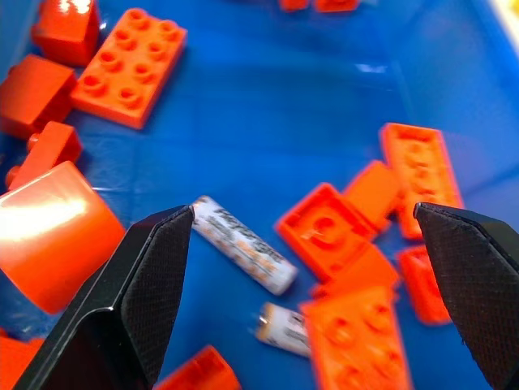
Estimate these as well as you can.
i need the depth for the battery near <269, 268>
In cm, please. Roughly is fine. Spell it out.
thirteen centimetres
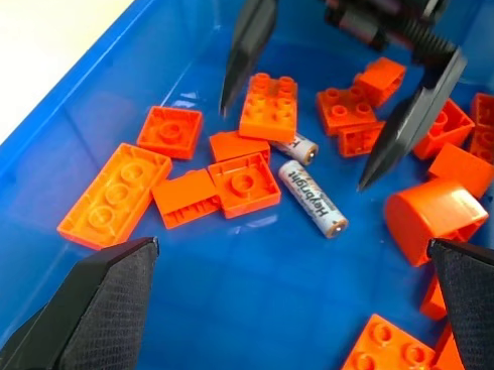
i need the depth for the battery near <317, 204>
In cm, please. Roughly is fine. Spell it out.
twenty-one centimetres
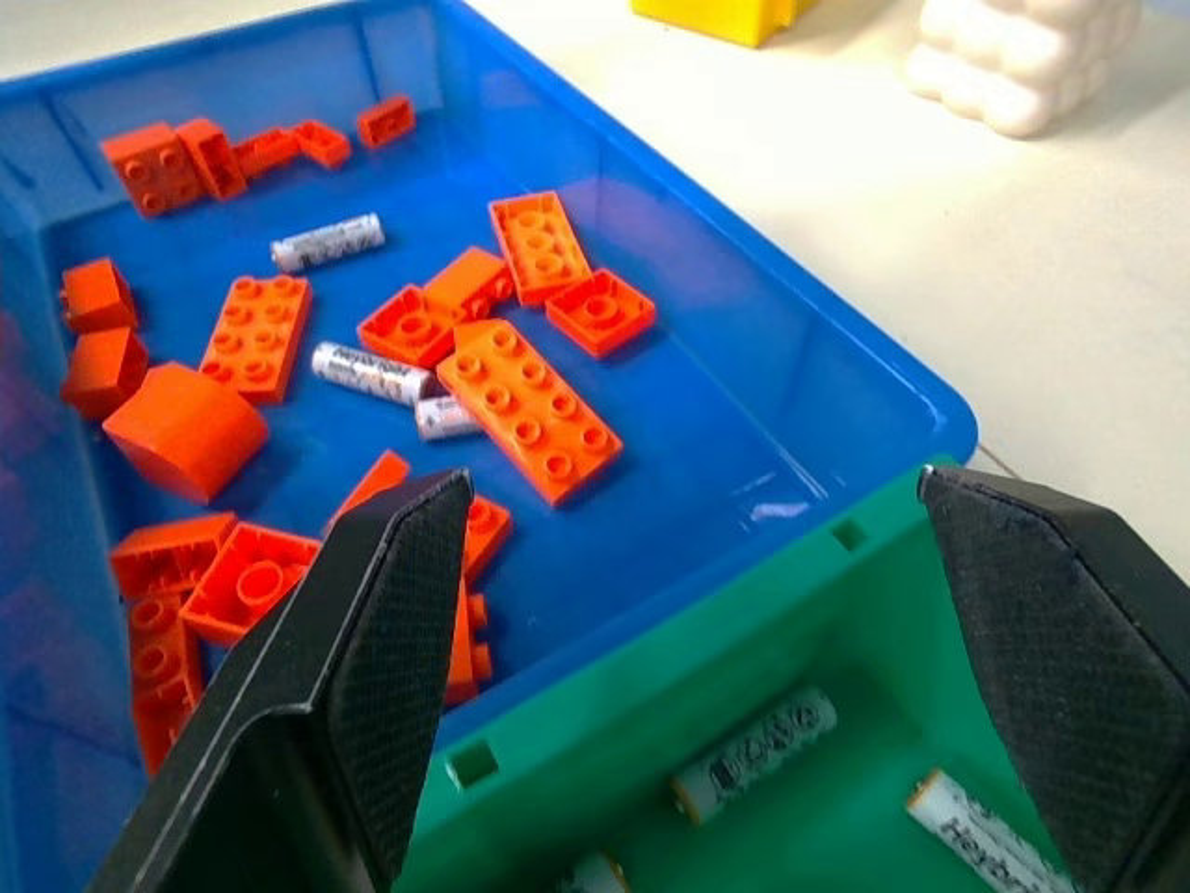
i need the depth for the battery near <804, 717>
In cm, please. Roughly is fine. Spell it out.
nineteen centimetres
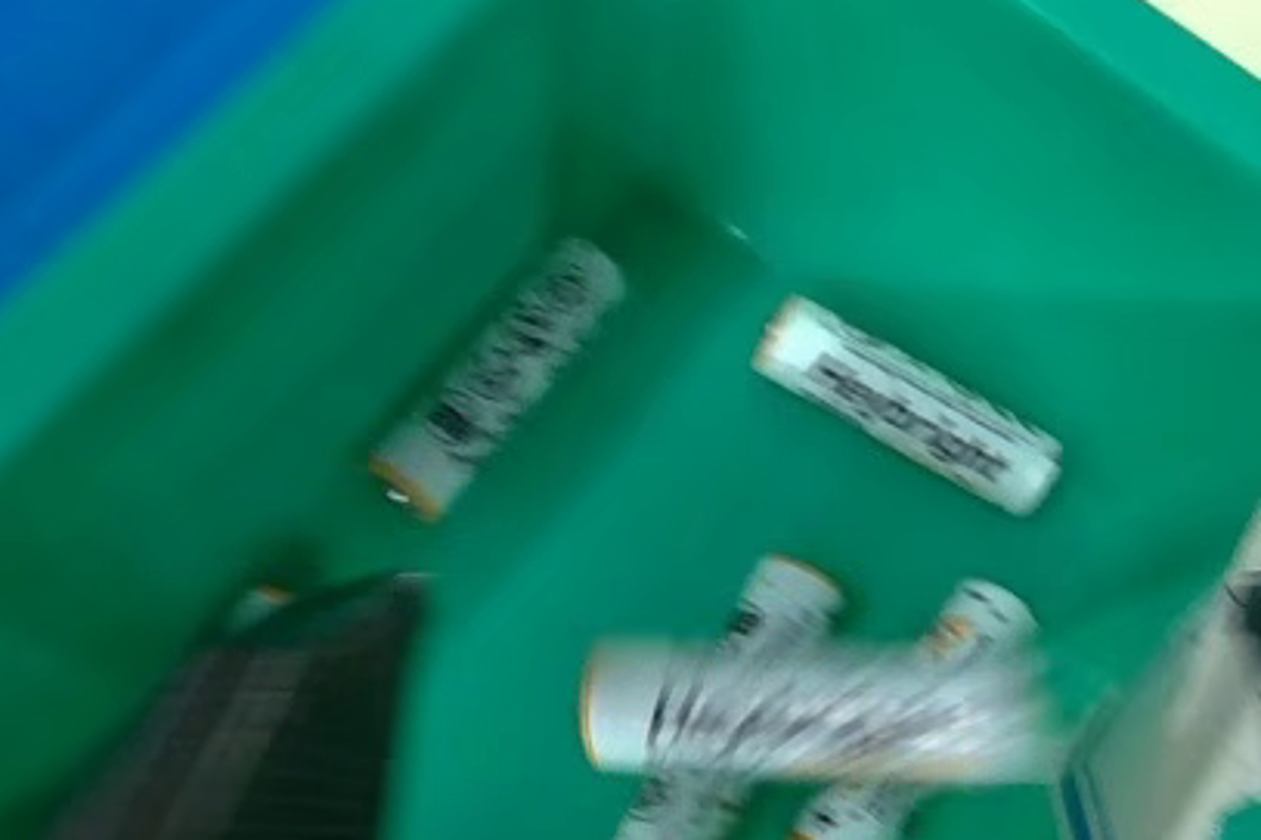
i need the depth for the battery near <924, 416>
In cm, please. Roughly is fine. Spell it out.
twenty centimetres
